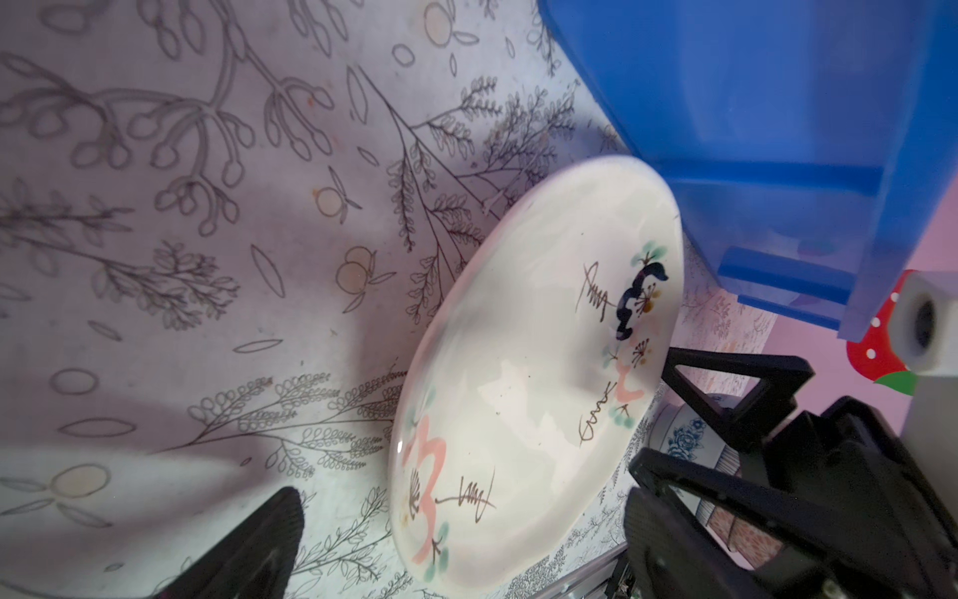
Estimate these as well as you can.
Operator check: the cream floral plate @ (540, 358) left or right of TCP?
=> Right.
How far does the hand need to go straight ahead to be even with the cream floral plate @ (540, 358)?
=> 7.4cm.
